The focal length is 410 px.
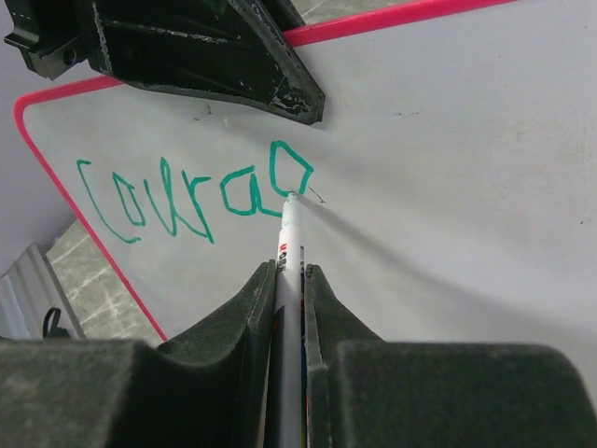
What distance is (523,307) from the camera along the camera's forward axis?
17.4 centimetres

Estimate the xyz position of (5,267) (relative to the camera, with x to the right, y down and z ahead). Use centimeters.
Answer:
(-47.6, 7.0, 66.2)

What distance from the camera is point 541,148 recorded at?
0.433 ft

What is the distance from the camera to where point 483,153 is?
141 mm

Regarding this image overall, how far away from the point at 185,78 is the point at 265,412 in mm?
123

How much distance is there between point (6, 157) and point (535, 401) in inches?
27.96

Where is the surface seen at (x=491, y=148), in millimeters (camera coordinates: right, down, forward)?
(67, -26, 139)

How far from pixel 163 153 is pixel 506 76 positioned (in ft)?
0.513

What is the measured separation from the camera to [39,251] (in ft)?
2.144

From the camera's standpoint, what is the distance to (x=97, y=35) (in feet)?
0.468

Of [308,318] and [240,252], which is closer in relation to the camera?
[308,318]

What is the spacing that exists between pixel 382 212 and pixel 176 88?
9.7 centimetres

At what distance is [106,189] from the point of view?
244mm

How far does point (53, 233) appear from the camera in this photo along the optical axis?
0.680m

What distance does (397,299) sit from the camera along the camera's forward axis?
20.2 cm

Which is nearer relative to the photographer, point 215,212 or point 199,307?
point 215,212

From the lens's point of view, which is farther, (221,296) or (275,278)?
(221,296)

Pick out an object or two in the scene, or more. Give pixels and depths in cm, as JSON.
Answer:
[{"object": "white marker", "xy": [287, 252], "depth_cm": 14.7}]
